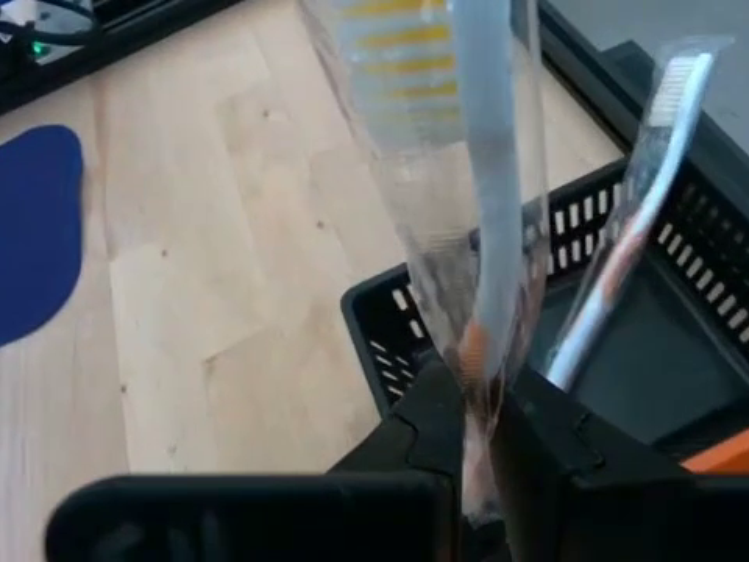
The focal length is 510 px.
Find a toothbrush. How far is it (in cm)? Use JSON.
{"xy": [673, 114], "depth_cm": 19.7}
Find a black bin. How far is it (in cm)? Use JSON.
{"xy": [738, 333], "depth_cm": 20.8}
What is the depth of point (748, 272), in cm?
19.4
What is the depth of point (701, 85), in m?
0.196
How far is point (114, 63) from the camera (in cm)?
42.0
